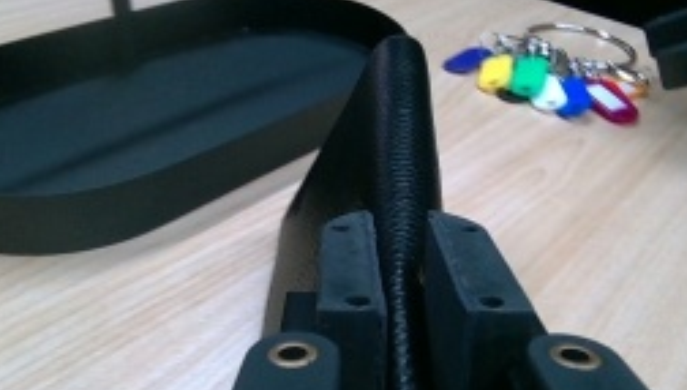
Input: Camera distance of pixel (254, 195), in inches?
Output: 11.1 in
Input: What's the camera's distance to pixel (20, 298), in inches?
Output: 8.6 in
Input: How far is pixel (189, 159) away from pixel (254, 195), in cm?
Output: 4.1 cm
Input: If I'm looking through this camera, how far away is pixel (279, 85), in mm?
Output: 374 mm
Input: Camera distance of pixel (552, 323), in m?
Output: 0.231 m
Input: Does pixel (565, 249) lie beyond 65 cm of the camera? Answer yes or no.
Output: No
